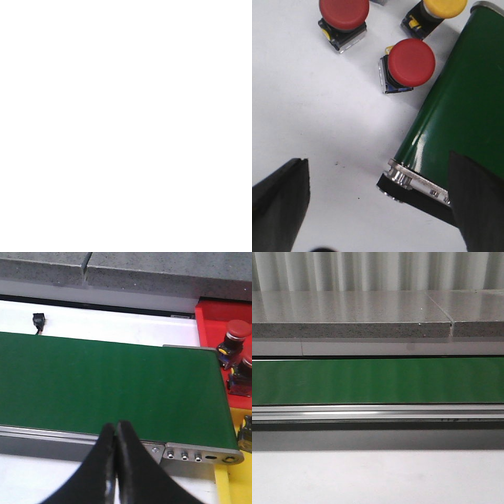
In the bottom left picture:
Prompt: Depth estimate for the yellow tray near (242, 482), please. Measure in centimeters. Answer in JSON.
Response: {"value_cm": 32.0}

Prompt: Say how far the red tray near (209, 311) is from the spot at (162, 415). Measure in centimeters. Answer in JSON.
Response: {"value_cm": 30.5}

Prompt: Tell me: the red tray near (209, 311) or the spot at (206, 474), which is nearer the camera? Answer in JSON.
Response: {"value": "spot at (206, 474)"}

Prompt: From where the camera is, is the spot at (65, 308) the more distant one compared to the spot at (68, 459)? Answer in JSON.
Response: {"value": true}

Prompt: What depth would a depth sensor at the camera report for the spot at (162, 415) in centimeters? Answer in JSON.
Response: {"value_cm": 29.5}

